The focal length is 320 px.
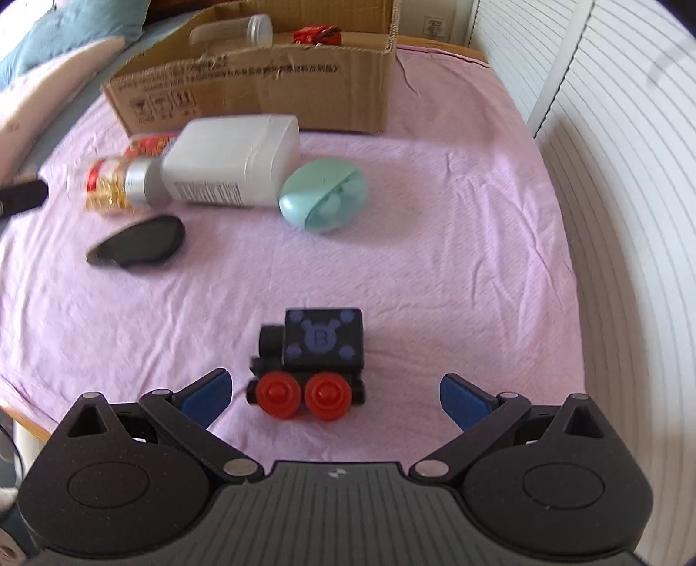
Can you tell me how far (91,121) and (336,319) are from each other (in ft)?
1.412

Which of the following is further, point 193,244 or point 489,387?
point 193,244

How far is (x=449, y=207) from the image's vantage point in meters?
0.205

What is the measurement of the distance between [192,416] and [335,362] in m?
0.063

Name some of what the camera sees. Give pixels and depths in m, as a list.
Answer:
- pink cloth (435, 270): 0.185 m
- capsule bottle (108, 187): 0.177 m
- mint case (323, 197): 0.181 m
- white bottle (230, 159): 0.174 m
- dark toy train (311, 364): 0.135 m

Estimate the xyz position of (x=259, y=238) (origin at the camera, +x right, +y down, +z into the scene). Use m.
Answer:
(-0.049, -0.037, 0.196)

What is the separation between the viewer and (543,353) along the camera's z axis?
15.7 centimetres

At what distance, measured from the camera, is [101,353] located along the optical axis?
0.165 metres

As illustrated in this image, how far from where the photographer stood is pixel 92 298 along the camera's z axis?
18.1cm

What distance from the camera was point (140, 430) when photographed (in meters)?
0.076

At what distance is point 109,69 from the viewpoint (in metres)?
0.538

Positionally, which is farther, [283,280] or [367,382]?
[283,280]

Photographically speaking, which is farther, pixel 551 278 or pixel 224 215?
pixel 224 215

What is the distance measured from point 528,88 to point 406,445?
0.808m

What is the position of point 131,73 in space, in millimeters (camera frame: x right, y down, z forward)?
(-199, -218, 209)

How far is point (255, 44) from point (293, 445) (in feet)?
1.229

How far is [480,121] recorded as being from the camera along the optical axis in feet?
0.810

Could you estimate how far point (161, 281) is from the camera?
0.607ft
